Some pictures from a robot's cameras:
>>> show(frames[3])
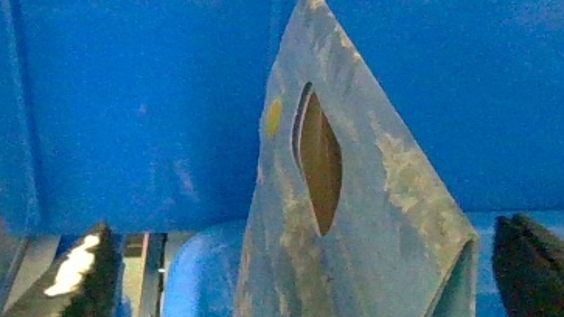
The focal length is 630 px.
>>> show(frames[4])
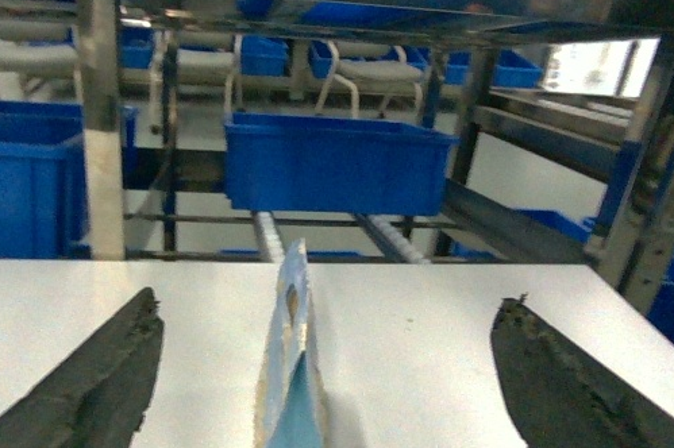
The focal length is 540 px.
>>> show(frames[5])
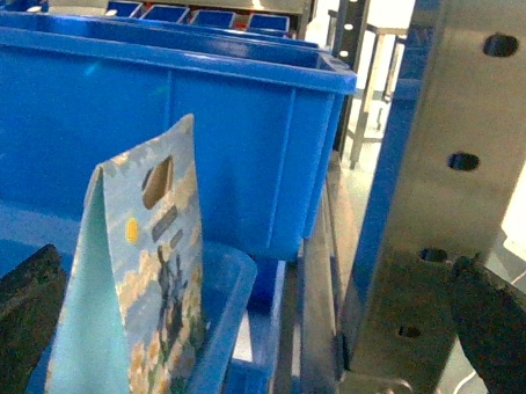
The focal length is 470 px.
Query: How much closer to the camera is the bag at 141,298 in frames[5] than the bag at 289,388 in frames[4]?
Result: 12.7 cm
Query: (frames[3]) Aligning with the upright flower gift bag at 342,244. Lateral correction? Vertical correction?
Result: 0.8 cm to the right, 1.2 cm down
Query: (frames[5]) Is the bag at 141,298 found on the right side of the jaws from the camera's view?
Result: no
